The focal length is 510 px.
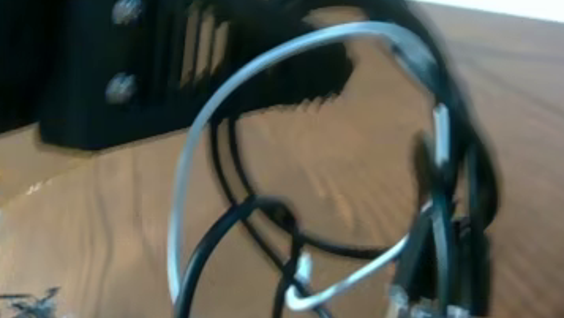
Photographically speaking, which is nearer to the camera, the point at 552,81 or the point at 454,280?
the point at 454,280

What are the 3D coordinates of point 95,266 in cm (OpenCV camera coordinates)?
(-21.2, 12.2, 55.7)

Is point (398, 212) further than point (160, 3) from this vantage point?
Yes

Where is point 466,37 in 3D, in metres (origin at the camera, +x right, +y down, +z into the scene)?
(0.233, -0.156, 0.698)

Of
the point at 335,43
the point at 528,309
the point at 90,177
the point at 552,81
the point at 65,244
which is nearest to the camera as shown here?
the point at 335,43

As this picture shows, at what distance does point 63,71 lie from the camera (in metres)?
0.131

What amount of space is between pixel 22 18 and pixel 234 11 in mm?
54

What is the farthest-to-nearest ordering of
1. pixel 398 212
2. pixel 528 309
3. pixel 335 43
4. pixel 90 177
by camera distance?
pixel 90 177
pixel 398 212
pixel 528 309
pixel 335 43

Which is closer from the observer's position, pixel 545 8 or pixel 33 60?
pixel 33 60

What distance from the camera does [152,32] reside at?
136 millimetres

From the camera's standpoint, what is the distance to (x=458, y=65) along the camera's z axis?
0.638 m

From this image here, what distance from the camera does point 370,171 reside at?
1.699 feet

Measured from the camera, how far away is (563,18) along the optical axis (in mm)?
635

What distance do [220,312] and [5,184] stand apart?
617 millimetres

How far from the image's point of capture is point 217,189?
1.980 feet

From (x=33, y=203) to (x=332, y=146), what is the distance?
515 mm

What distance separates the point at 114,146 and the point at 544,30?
619mm

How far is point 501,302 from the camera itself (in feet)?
1.114

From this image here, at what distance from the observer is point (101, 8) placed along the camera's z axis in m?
0.129

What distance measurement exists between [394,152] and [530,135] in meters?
0.117

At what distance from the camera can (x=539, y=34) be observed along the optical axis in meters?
0.631

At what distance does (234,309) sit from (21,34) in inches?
13.38

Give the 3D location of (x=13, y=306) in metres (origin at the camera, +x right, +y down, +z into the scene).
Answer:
(-0.310, 0.170, 0.551)
